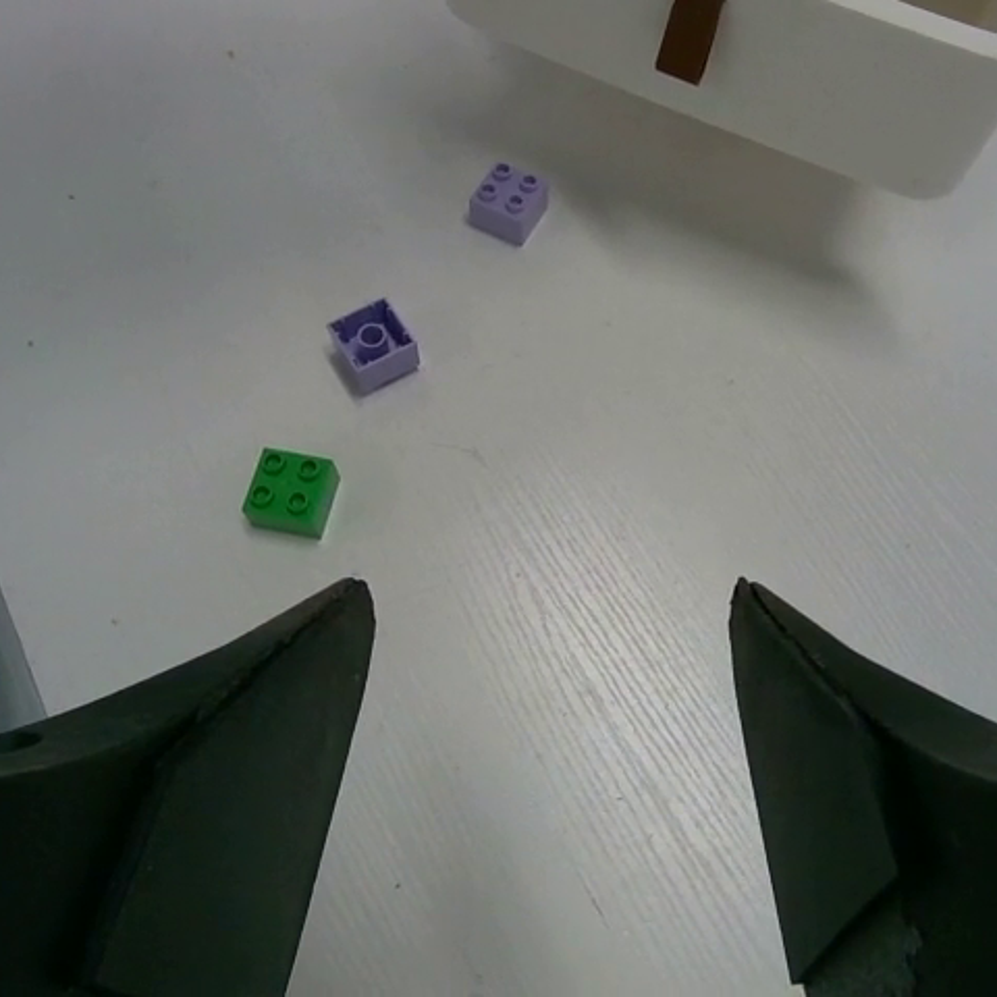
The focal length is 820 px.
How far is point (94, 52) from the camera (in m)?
0.468
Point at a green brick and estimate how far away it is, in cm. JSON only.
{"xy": [289, 497], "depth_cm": 35.1}
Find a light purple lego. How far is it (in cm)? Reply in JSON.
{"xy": [507, 206], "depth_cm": 42.0}
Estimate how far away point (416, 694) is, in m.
0.344
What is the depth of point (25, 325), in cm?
39.7
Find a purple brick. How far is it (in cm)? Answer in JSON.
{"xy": [372, 343], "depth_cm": 39.7}
